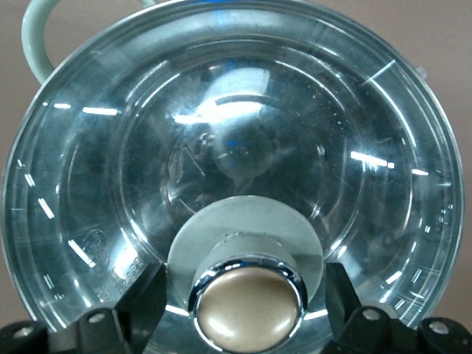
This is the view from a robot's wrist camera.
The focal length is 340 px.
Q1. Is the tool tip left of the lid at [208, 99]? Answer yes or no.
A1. no

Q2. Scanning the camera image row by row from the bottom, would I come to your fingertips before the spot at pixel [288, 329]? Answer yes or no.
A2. no

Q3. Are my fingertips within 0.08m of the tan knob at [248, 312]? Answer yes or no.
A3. yes

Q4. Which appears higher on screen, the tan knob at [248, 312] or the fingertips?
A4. the fingertips

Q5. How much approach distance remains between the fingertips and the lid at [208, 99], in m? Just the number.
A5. 0.036

